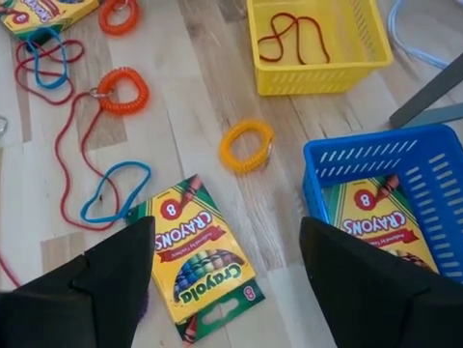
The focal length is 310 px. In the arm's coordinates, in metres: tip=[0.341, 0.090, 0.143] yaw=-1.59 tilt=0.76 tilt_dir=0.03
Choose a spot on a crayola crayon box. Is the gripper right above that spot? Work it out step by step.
Crayola crayon box: at (203, 270)
Spot straight below the gripper: (218, 272)
Error right in the image ≈ -0.012 m
Error up in the image ≈ 0.002 m
Image right, in the arm's axes = (cos(yaw), sin(yaw)) = (cos(-1.59), sin(-1.59)) = (-0.019, -1.000)
Image up, in the arm's axes = (-sin(yaw), cos(yaw)) = (1.000, -0.019)
Move = error right · image right + error up · image up = -0.012 · (-0.019, -1.000) + 0.002 · (1.000, -0.019) = (0.002, 0.012) m
Goal = tip + move = (0.341, 0.090) + (0.002, 0.012) = (0.343, 0.102) m
Length of the move = √(0.002² + 0.012²) = 0.012 m
Lined up (within 0.02 m)? 0.012 < 0.02, so yes
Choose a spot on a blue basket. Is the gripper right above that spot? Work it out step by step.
Blue basket: at (420, 154)
Spot straight below the gripper: (218, 272)
Error right in the image ≈ 0.160 m
Error up in the image ≈ 0.087 m
Image right, in the arm's axes = (cos(yaw), sin(yaw)) = (cos(-1.59), sin(-1.59)) = (-0.019, -1.000)
Image up, in the arm's axes = (-sin(yaw), cos(yaw)) = (1.000, -0.019)
Move = error right · image right + error up · image up = 0.160 · (-0.019, -1.000) + 0.087 · (1.000, -0.019) = (0.084, -0.162) m
Goal = tip + move = (0.341, 0.090) + (0.084, -0.162) = (0.425, -0.072) m
Length of the move = √(0.084² + (-0.162)²) = 0.182 m
Lined up (within 0.02 m)? 0.182 ≥ 0.02, so no
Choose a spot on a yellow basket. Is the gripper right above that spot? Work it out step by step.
Yellow basket: at (348, 18)
Spot straight below the gripper: (218, 272)
Error right in the image ≈ 0.137 m
Error up in the image ≈ 0.246 m
Image right, in the arm's axes = (cos(yaw), sin(yaw)) = (cos(-1.59), sin(-1.59)) = (-0.019, -1.000)
Image up, in the arm's axes = (-sin(yaw), cos(yaw)) = (1.000, -0.019)
Move = error right · image right + error up · image up = 0.137 · (-0.019, -1.000) + 0.246 · (1.000, -0.019) = (0.243, -0.142) m
Goal = tip + move = (0.341, 0.090) + (0.243, -0.142) = (0.584, -0.052) m
Length of the move = √(0.243² + (-0.142)²) = 0.281 m
Lined up (within 0.02 m)? 0.281 ≥ 0.02, so no
